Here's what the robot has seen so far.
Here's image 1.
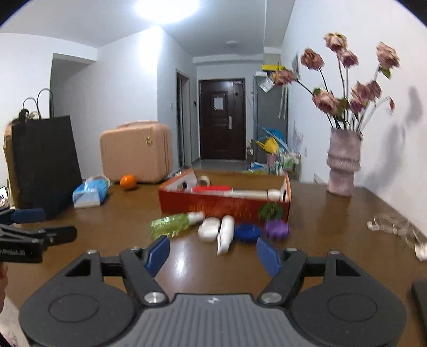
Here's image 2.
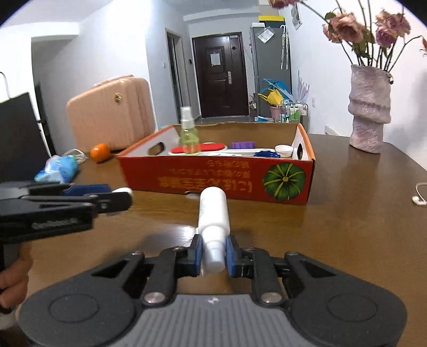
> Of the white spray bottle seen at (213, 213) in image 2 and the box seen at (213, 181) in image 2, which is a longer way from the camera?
box
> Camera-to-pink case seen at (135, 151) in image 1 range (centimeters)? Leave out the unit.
72.9
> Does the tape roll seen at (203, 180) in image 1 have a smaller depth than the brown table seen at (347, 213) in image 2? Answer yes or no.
No.
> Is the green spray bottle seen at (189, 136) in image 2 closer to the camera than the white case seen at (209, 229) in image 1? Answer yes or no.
Yes.
